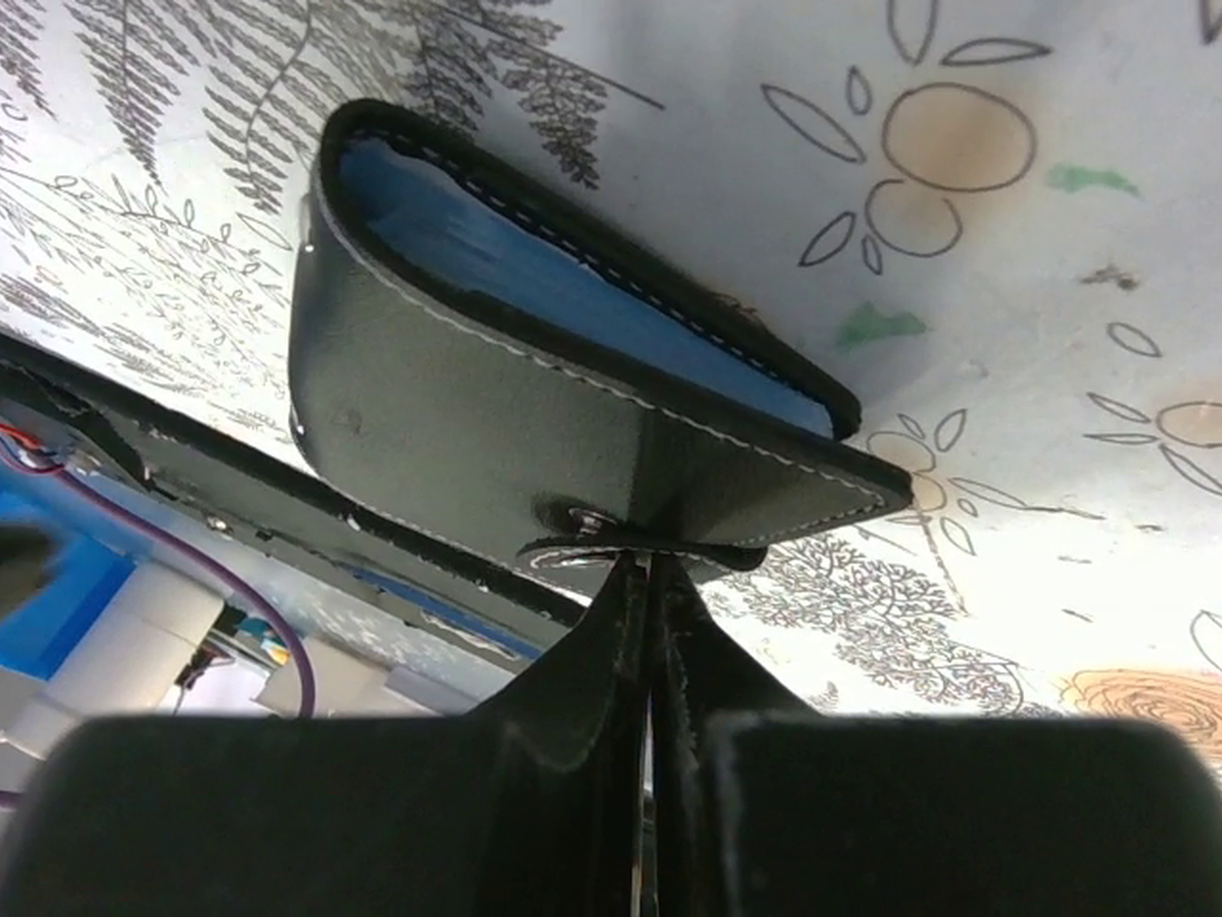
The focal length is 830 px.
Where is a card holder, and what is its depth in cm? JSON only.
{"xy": [470, 409], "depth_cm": 11.1}
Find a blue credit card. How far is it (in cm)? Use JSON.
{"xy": [564, 268], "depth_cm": 9.6}
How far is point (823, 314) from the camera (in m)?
0.097
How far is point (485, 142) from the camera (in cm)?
9.5
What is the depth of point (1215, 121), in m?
0.061
